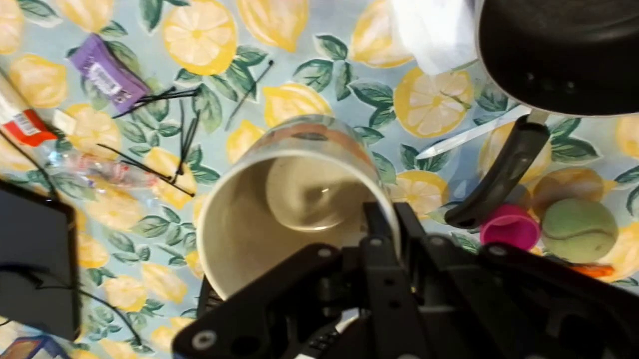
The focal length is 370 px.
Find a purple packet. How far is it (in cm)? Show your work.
Position in the image: (116, 83)
Edges: (95, 86), (120, 62)
Apparent span = sqrt((120 - 95)^2 + (86 - 62)^2) = 35 px
Physical span ≈ 4.0 cm
Depth = focal length * physical span / apparent span = 370 * 4.0 / 35 = 42.3 cm
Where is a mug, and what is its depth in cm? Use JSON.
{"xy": [282, 205], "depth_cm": 23.0}
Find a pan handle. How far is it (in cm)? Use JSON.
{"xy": [467, 216], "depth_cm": 38.1}
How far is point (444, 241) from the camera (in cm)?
12.8
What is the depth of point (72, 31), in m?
0.397
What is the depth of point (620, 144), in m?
0.358
